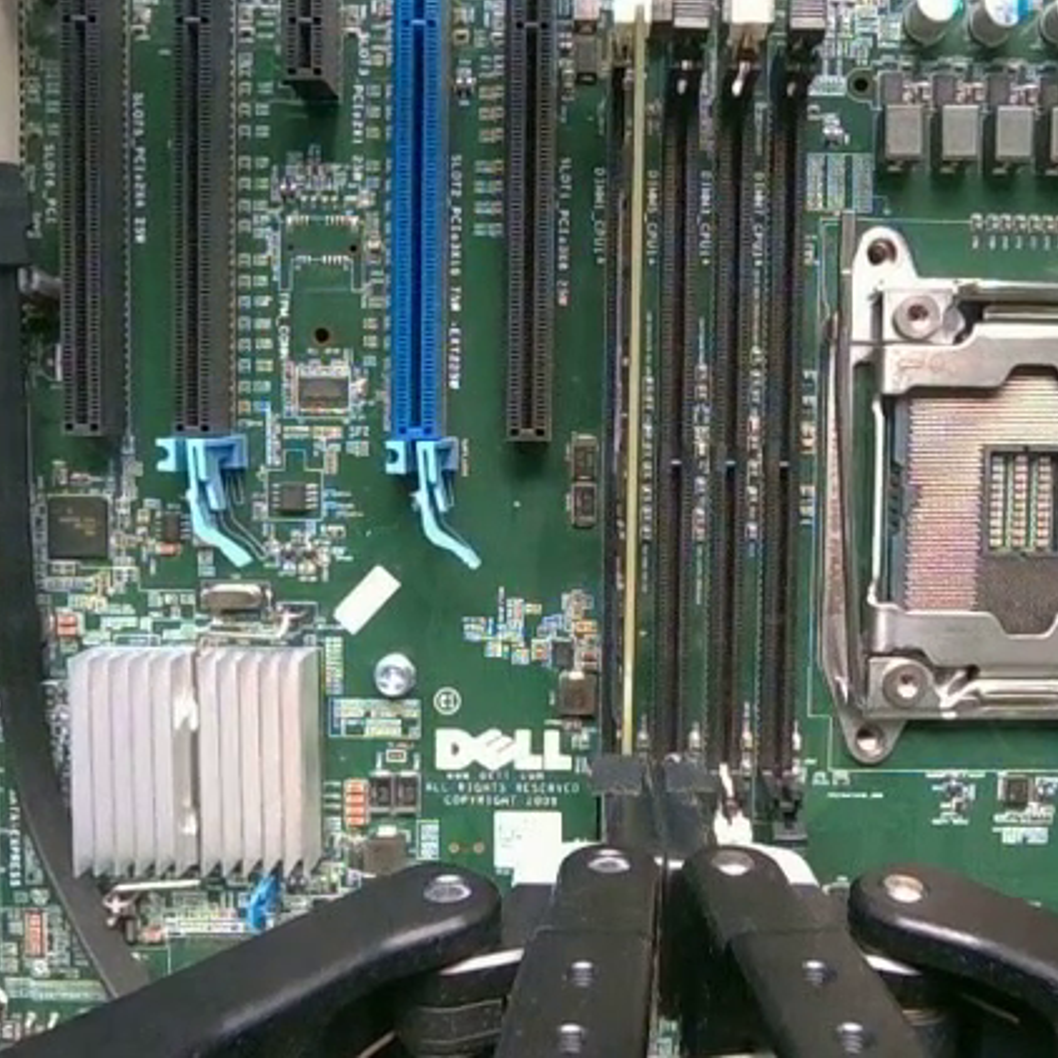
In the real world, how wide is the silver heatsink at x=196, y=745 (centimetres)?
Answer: 4.6 cm
